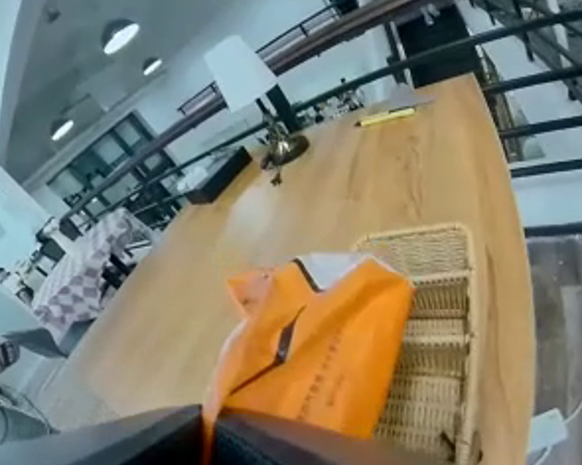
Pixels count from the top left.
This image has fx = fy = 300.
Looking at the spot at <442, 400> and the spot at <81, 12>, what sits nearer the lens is the spot at <442, 400>.
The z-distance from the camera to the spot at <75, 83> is 4.8 meters.
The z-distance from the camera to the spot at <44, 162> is 4.8 meters.
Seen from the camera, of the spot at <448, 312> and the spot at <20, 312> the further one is the spot at <20, 312>.
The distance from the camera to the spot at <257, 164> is 1.0 meters.
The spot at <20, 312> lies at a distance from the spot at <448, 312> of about 4.2 meters.
